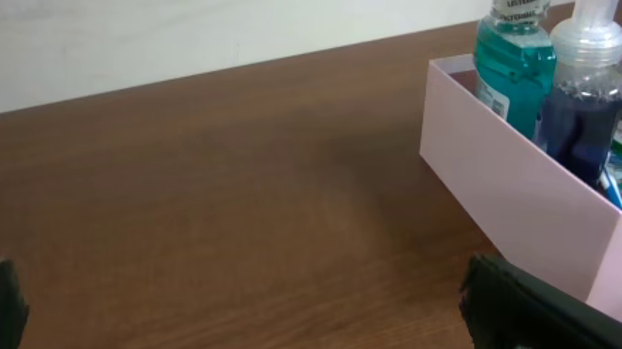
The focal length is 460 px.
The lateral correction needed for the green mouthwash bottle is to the right.
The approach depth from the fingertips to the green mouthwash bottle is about 20.9 centimeters.
